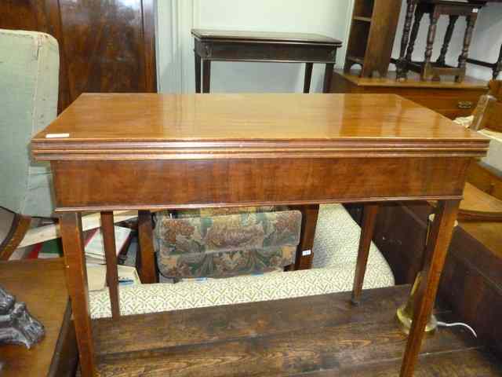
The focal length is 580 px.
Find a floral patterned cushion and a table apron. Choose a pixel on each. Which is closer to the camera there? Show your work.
Floral patterned cushion: pixel (227, 243), depth ≈ 186.6 cm
Table apron: pixel (255, 182), depth ≈ 115.0 cm
Compare the depths: 115.0 < 186.6
Closer to the camera: table apron
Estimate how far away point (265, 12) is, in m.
3.06
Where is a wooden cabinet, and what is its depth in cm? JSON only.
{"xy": [419, 91], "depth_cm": 279.8}
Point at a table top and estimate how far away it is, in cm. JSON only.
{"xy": [249, 128], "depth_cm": 115.3}
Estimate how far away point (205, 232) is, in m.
1.82
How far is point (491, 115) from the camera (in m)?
1.99
